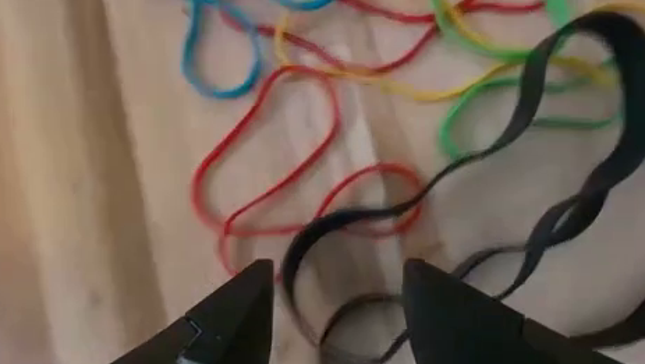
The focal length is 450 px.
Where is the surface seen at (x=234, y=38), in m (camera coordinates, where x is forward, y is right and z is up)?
(0.163, -0.032, 0.051)

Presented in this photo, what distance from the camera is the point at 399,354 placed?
0.482 feet

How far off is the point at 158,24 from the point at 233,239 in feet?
0.271

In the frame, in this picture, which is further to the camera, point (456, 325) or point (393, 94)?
point (393, 94)

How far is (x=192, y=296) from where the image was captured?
0.150m

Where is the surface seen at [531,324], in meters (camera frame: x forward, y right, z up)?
(0.072, 0.033, -0.023)

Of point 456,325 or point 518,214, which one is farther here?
point 518,214

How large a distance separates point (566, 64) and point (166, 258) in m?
0.153

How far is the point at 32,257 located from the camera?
0.150 m

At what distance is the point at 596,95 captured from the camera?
0.158 metres

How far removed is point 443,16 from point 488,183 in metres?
0.061

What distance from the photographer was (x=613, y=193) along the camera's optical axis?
0.502 ft

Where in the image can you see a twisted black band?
(553,230)

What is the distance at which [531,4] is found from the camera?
0.537ft

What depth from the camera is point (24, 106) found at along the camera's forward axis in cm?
15.9

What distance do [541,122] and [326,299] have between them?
95 mm

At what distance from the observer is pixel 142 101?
0.522 feet
